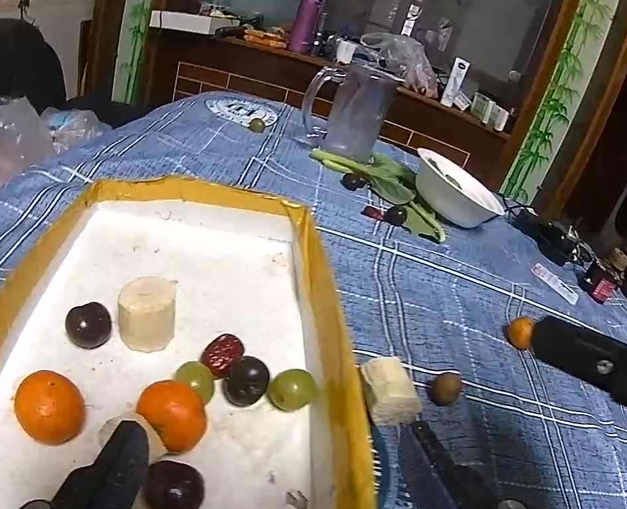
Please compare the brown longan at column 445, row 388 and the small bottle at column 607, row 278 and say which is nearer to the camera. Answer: The brown longan
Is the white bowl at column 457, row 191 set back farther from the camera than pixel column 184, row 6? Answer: No
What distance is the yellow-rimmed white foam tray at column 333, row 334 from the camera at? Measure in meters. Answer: 0.226 m
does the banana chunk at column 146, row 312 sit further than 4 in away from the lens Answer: Yes
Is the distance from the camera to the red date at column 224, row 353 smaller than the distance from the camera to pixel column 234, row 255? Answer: Yes
